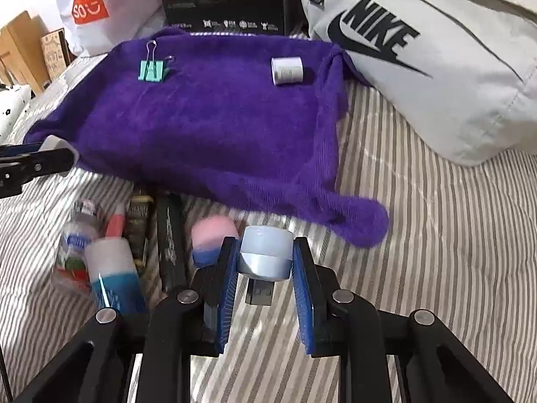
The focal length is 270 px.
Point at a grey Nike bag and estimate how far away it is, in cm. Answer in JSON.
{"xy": [440, 22], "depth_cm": 16.4}
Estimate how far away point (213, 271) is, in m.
0.09
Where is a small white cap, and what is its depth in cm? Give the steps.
Location: (268, 247)
Endpoints: (263, 280), (270, 226)
Size in pixels = sqrt((270 - 263)**2 + (280 - 226)**2) = 54 px
True size ~ 2.2 cm
Distance from the camera = focal length * true size / size in pixels = 270 * 2.2 / 54 = 11.0 cm
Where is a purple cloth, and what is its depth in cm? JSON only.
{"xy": [221, 134], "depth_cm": 25.4}
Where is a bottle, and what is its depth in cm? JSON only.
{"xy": [83, 227], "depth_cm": 18.0}
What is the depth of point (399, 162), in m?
0.23
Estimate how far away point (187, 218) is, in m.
0.21
